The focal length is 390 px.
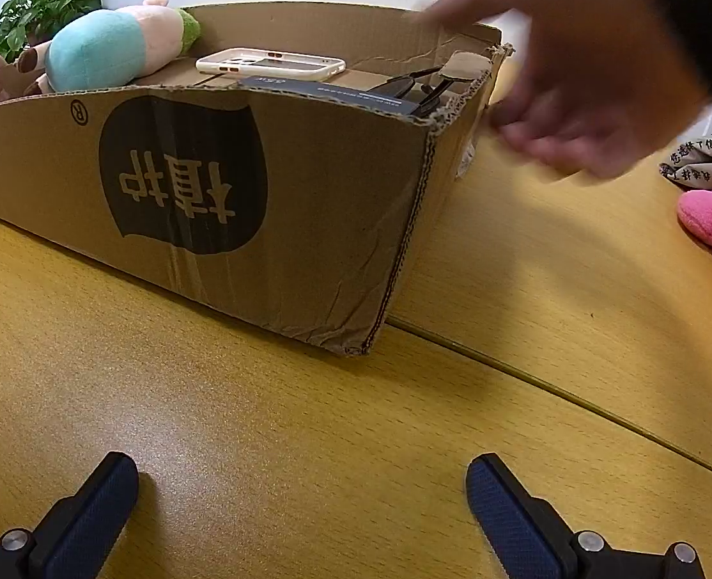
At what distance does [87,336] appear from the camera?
0.130 metres

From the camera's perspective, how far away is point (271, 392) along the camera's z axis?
0.408 feet

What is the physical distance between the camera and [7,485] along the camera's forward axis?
8.2cm

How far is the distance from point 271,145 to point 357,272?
39mm

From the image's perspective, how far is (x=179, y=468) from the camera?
102 millimetres

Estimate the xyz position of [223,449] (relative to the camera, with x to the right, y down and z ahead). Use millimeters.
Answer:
(-40, 49, 108)

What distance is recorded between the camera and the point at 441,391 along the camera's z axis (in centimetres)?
13.2

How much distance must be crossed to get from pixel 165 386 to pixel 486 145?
0.280m

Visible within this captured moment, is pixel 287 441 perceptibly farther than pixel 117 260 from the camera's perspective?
No

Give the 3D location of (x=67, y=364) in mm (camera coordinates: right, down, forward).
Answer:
(-111, 26, 120)

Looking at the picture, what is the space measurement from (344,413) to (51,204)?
0.156 m

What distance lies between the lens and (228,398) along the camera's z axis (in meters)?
0.121

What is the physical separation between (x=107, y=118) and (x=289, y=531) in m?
0.132

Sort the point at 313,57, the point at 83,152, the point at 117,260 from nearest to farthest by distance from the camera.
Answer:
the point at 83,152 → the point at 117,260 → the point at 313,57

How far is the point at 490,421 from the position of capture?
0.411ft

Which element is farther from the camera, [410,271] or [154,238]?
[410,271]

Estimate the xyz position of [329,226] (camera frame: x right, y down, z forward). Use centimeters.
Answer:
(-0.6, -1.5, 9.5)

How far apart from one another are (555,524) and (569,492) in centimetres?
5.0

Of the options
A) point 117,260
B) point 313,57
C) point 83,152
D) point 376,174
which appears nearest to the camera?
point 376,174

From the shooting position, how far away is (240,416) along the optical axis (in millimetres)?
117

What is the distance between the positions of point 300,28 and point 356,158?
1.354 feet

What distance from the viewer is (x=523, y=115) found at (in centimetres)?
15.2

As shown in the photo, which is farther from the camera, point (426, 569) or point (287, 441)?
point (287, 441)
